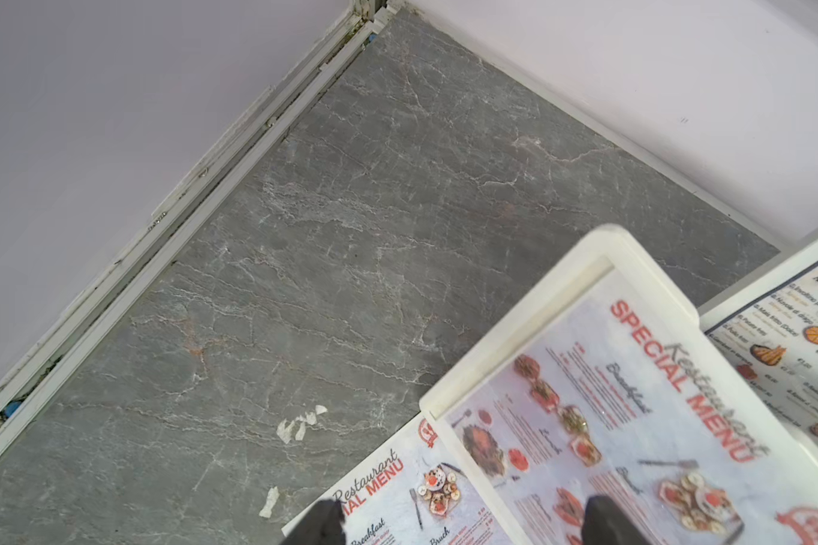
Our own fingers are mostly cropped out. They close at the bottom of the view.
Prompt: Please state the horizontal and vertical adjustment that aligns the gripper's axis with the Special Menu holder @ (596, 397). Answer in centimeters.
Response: 8 right; 6 down

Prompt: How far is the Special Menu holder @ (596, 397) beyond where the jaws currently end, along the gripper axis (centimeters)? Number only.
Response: 11

